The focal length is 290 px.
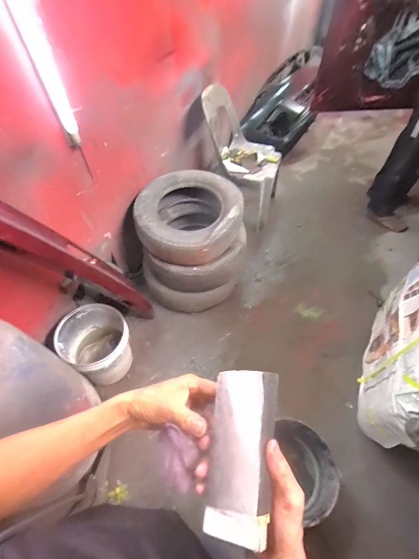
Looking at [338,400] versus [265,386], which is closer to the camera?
[265,386]

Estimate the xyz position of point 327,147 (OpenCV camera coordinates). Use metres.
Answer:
(0.950, -1.059, 2.323)

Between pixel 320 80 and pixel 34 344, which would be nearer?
pixel 34 344

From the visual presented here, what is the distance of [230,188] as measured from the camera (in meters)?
1.429

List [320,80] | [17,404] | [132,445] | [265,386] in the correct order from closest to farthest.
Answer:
1. [265,386]
2. [17,404]
3. [132,445]
4. [320,80]

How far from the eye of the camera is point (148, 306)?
4.887 feet

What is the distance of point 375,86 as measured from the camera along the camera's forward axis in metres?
1.838

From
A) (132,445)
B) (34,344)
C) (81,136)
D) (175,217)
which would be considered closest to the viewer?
(34,344)

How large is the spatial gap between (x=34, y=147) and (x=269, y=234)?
4.391 feet

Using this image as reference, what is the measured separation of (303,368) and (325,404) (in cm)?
18.7

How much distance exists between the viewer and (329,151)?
2314mm

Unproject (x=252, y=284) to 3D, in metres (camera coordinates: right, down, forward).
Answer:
(0.242, 0.030, 1.638)

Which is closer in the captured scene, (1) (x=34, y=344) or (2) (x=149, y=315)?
(1) (x=34, y=344)

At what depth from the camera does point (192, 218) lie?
64.76 inches

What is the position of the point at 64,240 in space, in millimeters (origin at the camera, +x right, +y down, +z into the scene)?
(-493, -134, 981)

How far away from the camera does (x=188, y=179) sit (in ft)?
4.881

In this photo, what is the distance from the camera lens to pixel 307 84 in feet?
7.158

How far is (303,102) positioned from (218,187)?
1400mm

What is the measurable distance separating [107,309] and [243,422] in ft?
3.796

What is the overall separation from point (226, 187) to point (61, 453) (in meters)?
1.292

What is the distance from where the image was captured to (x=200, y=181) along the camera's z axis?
58.06 inches

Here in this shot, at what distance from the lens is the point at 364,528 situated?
111.9cm

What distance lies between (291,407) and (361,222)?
1280 millimetres
